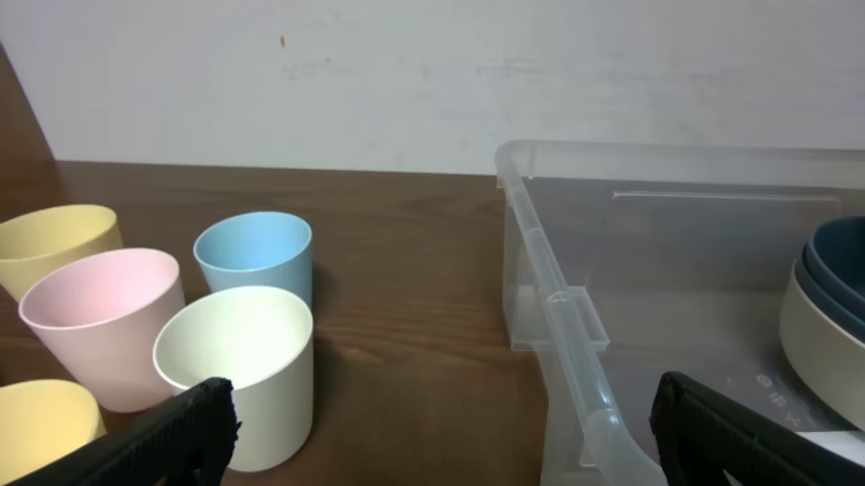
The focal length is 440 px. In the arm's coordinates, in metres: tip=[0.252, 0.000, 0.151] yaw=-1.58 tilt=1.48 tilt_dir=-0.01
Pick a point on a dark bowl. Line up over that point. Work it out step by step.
Dark bowl: pixel (818, 296)
Spot straight below the gripper: below the picture
Offset right in the picture ~ 0.239 m
Offset up in the picture ~ 0.148 m
Picture right, in the arm's axes = (cos(yaw), sin(yaw)) = (cos(-1.58), sin(-1.58)) = (-0.009, -1.000)
Picture up, in the arm's axes = (-sin(yaw), cos(yaw)) = (1.000, -0.009)
Move = offset right * picture right + offset up * picture up = 0.239 * (-0.009, -1.000) + 0.148 * (1.000, -0.009) = (0.146, -0.240) m
New position = tip + move = (0.252, 0.000) + (0.146, -0.240) = (0.398, -0.240) m
Distance to move = sqrt(0.146**2 + (-0.240)**2) = 0.281 m
Lined up to begin with (within 0.02 m)? 0.281 >= 0.02, so no
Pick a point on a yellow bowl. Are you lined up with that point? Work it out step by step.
Yellow bowl: pixel (49, 409)
Spot straight below the gripper: below the picture
Offset right in the picture ~ -0.173 m
Offset up in the picture ~ 0.065 m
Picture right, in the arm's axes = (cos(yaw), sin(yaw)) = (cos(-1.58), sin(-1.58)) = (-0.009, -1.000)
Picture up, in the arm's axes = (-sin(yaw), cos(yaw)) = (1.000, -0.009)
Move = offset right * picture right + offset up * picture up = -0.173 * (-0.009, -1.000) + 0.065 * (1.000, -0.009) = (0.067, 0.172) m
New position = tip + move = (0.252, 0.000) + (0.067, 0.172) = (0.319, 0.172) m
Distance to move = sqrt(0.067**2 + 0.172**2) = 0.185 m
Lined up (within 0.02 m)? 0.185 >= 0.02, so no
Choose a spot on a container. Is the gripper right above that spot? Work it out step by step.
Container: pixel (658, 231)
Spot straight below the gripper: below the picture
Offset right in the picture ~ 0.185 m
Offset up in the picture ~ 0.246 m
Picture right, in the arm's axes = (cos(yaw), sin(yaw)) = (cos(-1.58), sin(-1.58)) = (-0.009, -1.000)
Picture up, in the arm's axes = (-sin(yaw), cos(yaw)) = (1.000, -0.009)
Move = offset right * picture right + offset up * picture up = 0.185 * (-0.009, -1.000) + 0.246 * (1.000, -0.009) = (0.244, -0.187) m
New position = tip + move = (0.252, 0.000) + (0.244, -0.187) = (0.496, -0.187) m
Distance to move = sqrt(0.244**2 + (-0.187)**2) = 0.307 m
Lined up (within 0.02 m)? 0.307 >= 0.02, so no
